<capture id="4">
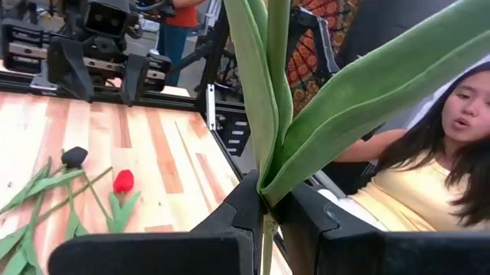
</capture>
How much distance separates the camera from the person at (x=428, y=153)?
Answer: 27.4 inches
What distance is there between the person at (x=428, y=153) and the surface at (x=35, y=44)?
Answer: 34.4 inches
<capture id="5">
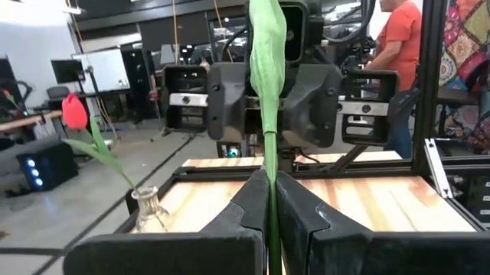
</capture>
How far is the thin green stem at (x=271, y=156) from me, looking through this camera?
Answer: 4.1 inches
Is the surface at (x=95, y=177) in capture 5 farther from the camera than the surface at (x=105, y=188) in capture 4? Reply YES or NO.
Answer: YES
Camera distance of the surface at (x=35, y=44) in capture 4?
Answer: 10.8 inches
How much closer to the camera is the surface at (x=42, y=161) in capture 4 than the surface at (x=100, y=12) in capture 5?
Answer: 171.3 inches
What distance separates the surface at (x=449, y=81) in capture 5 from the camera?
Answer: 117.4 inches
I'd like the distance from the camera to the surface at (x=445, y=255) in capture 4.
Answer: 1.4 inches
